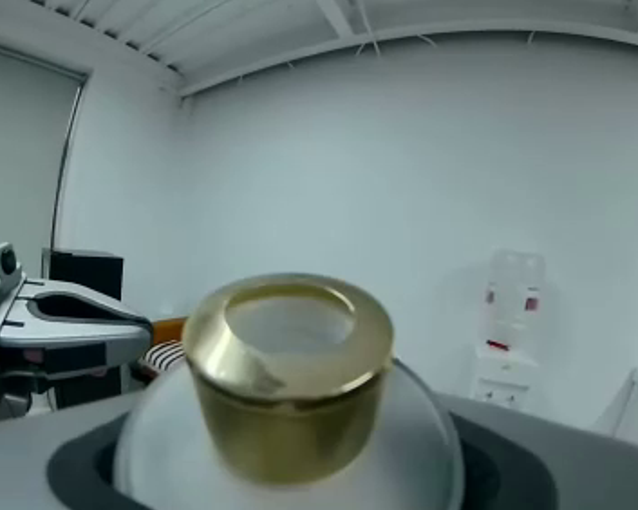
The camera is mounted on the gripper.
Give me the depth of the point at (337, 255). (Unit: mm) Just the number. 1936
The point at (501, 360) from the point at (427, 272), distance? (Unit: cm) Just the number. 67.4
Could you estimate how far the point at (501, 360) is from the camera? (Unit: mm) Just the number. 1170
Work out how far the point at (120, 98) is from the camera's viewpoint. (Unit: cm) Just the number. 208.1
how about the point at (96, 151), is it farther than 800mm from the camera yes
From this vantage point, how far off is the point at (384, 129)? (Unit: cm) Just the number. 182.0
